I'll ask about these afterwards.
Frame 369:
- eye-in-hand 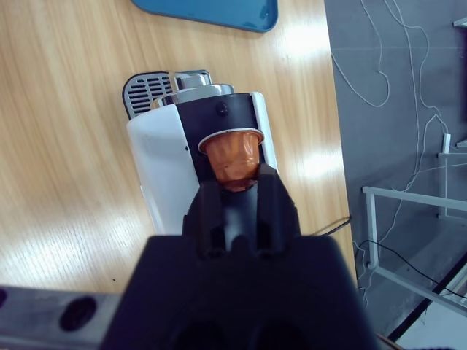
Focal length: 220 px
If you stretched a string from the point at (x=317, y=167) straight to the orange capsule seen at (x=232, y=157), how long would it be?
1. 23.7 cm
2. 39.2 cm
2. 39.2 cm
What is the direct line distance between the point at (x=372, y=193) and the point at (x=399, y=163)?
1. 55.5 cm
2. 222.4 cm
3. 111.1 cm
1. 55.5 cm
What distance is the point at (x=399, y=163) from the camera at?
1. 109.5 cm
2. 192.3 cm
2. 192.3 cm
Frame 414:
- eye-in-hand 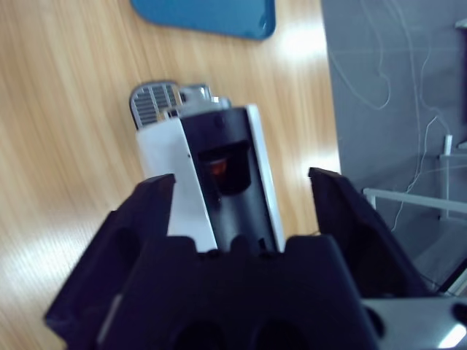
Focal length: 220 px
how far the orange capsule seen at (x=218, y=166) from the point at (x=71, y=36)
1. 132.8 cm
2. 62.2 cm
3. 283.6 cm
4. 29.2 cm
4. 29.2 cm
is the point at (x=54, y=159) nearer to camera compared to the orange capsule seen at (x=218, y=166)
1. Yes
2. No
2. No
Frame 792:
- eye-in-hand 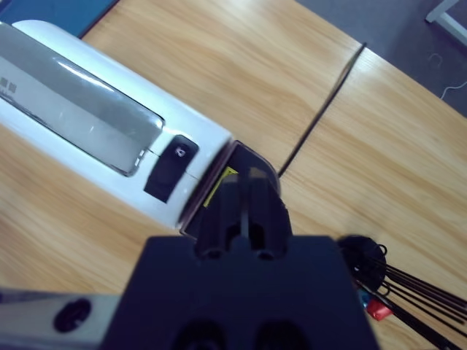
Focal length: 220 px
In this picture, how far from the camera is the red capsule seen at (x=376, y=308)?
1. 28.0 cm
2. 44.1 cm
1. 28.0 cm
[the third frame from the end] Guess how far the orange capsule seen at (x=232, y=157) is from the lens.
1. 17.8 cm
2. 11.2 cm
2. 11.2 cm
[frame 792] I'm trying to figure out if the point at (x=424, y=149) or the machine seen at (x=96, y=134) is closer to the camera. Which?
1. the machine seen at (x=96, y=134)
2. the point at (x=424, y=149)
1. the machine seen at (x=96, y=134)
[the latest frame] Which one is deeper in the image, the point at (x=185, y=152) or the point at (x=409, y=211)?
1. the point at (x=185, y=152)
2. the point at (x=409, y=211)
2. the point at (x=409, y=211)
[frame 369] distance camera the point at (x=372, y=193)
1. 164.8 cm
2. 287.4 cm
1. 164.8 cm
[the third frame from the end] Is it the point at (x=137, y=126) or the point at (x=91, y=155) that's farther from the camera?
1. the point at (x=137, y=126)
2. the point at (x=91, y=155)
2. the point at (x=91, y=155)
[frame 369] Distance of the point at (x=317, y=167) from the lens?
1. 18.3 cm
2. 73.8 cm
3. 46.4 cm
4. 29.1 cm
3. 46.4 cm
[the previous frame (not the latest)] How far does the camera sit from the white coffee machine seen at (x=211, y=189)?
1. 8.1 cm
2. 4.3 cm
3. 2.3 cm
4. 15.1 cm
4. 15.1 cm
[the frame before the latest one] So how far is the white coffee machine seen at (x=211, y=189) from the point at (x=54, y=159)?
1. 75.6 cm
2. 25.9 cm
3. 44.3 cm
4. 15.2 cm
2. 25.9 cm
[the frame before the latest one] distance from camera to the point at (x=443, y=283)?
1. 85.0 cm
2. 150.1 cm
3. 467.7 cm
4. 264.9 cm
4. 264.9 cm
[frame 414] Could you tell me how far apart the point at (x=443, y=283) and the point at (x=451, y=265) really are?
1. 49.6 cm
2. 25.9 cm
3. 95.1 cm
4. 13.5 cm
2. 25.9 cm
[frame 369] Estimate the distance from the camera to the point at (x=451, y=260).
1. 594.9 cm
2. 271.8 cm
2. 271.8 cm
